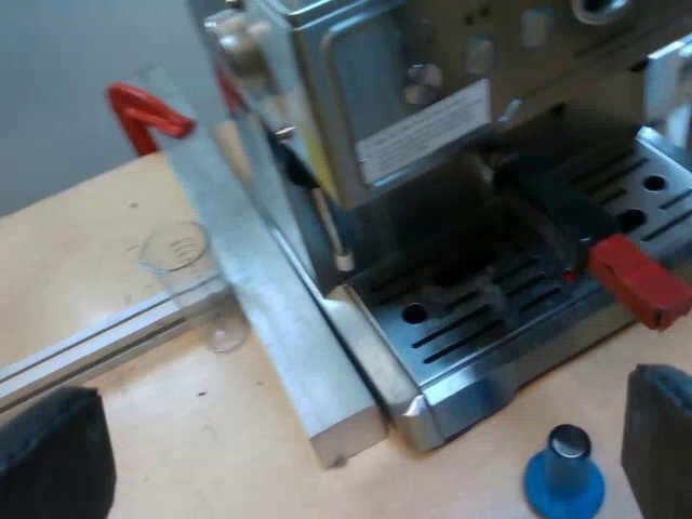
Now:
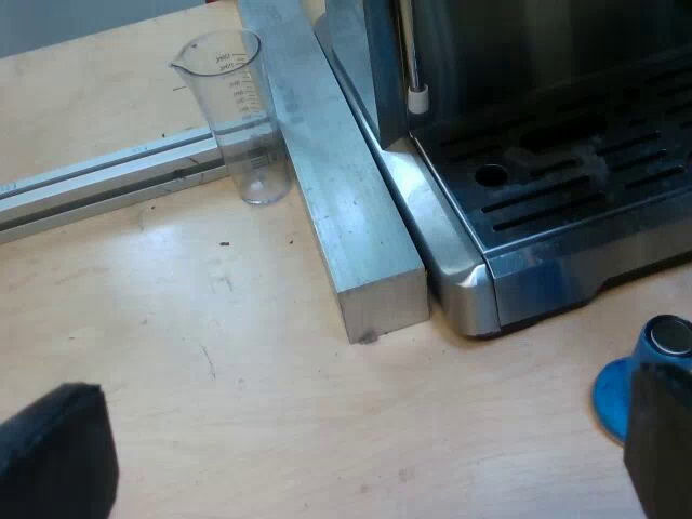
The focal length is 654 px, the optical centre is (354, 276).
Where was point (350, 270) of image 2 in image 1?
[316, 416]
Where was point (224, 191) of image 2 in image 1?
[191, 344]
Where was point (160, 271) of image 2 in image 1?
[149, 430]
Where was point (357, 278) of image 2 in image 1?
[322, 422]
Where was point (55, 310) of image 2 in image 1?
hidden
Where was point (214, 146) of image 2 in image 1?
[176, 308]
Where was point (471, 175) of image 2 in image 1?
[399, 315]
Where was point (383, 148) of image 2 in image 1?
[324, 297]
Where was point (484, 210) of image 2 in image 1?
[414, 346]
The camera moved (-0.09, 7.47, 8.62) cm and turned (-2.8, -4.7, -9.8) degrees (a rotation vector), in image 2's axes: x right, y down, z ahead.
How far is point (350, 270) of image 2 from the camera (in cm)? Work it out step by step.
Match in image 1: (316, 416)
Lens distortion: small
Corrected for the turn = (316, 416) rotated by (2.8, 4.7, 9.8) degrees = (349, 379)
Parallax in y = 379 − 270 = 109 px
Pixels from centre = 379 − 276 = 103 px
Depth = (focal length × move down − pixels from centre × move ahead) ÷ parallax = (654 × 7.47 − 103 × 8.62) ÷ 109 = (4885.38 − 887.86) ÷ 109 = 3997.52 ÷ 109 = 36.7 cm
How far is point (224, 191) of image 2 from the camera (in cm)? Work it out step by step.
Match in image 1: (191, 344)
Lens distortion: small
Corrected for the turn = (191, 344) rotated by (2.8, 4.7, 9.8) degrees = (241, 287)
Parallax in y = 287 − 191 = 96 px
Pixels from centre = 287 − 276 = 11 px
Depth = (focal length × move down − pixels from centre × move ahead) ÷ parallax = (654 × 7.47 − 11 × 8.62) ÷ 96 = (4885.38 − 94.82) ÷ 96 = 4790.56 ÷ 96 = 49.9 cm
